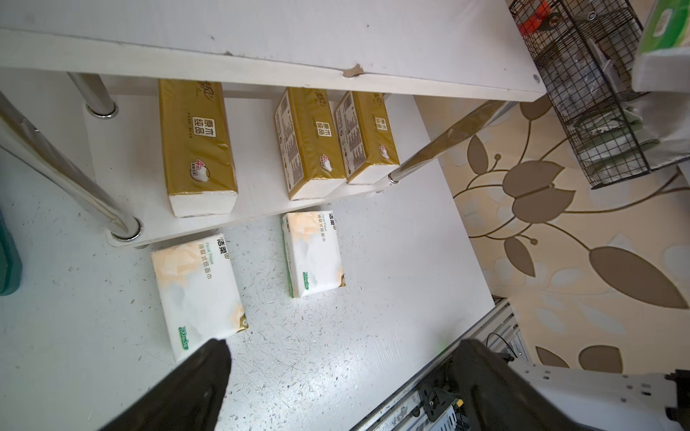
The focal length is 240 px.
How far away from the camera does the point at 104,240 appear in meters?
0.331

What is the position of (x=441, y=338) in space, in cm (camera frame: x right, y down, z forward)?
(22.5, 26.8, 55.5)

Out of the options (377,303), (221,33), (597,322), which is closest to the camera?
(221,33)

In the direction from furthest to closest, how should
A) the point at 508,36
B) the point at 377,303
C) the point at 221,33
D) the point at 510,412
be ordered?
the point at 377,303
the point at 508,36
the point at 221,33
the point at 510,412

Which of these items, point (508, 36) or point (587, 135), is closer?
point (508, 36)

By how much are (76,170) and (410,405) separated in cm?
58.2

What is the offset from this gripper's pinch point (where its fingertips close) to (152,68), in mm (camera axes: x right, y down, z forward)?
(-80, -108, 6)

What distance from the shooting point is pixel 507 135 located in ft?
2.087

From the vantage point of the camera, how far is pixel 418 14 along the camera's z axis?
0.198 metres

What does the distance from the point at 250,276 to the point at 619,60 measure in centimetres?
70.9

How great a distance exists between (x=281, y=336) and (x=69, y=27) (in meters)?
0.406

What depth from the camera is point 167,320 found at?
301mm

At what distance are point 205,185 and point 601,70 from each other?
1.847ft

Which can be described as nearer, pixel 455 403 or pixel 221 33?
pixel 221 33

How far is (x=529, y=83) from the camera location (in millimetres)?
281

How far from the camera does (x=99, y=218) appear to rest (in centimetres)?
22.6

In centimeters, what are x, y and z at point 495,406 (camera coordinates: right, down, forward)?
(4.6, 5.5, 7.3)

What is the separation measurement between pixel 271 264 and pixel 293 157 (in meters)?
0.183

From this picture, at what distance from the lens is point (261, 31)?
0.119 meters

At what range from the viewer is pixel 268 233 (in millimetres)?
438

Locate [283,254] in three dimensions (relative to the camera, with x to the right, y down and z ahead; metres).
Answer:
(-0.110, 0.069, 0.441)

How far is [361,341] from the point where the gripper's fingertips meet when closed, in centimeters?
41.1

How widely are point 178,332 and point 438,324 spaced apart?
51.1 cm

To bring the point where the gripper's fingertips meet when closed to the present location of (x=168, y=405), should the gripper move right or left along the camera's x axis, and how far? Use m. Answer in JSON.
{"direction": "left", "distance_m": 0.047}

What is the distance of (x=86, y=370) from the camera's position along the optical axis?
29.1 cm

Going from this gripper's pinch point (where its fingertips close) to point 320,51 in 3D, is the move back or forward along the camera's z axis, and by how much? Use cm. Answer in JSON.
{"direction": "forward", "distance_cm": 4.0}

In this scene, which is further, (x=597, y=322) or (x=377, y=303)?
(x=597, y=322)
